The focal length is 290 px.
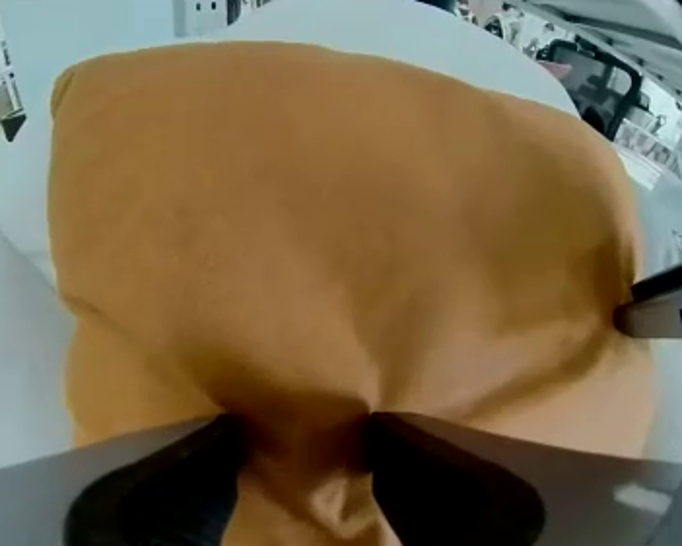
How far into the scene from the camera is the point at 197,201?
91 mm

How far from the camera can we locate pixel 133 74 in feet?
0.303

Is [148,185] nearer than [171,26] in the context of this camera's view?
Yes

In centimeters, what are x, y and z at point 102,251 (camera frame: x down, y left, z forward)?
(-0.8, 8.7, 8.7)

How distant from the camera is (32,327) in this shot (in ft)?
0.381

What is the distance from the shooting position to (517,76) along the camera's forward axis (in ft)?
0.953

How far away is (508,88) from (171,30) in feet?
1.366

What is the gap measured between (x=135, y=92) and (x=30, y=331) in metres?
0.149

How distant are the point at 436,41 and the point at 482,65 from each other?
0.060m

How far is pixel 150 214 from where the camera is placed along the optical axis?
3.48 inches

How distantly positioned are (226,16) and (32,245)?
1.204 ft

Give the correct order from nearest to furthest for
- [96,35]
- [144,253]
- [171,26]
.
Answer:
[144,253], [96,35], [171,26]

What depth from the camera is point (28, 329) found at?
4.49 inches

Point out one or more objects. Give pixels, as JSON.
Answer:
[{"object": "pillow", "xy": [337, 210]}]

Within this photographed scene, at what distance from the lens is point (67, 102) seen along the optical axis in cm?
9.0

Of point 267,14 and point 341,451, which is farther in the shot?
point 267,14

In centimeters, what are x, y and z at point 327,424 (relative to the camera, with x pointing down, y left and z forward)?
(4.9, 0.4, 8.8)

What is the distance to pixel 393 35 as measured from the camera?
0.829ft
